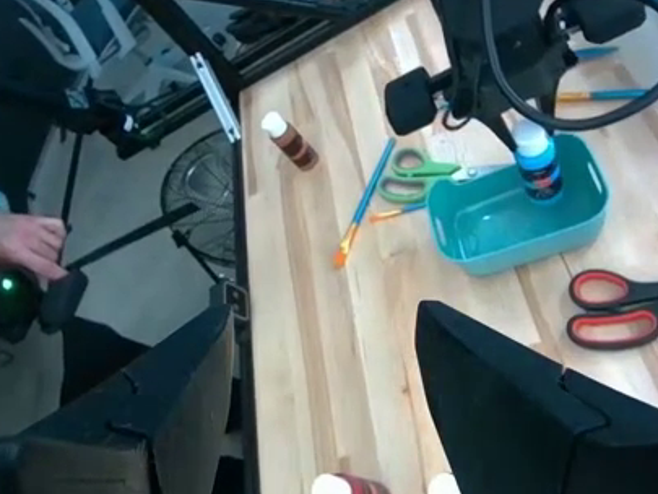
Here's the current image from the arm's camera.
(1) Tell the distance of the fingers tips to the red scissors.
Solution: 17.4 inches
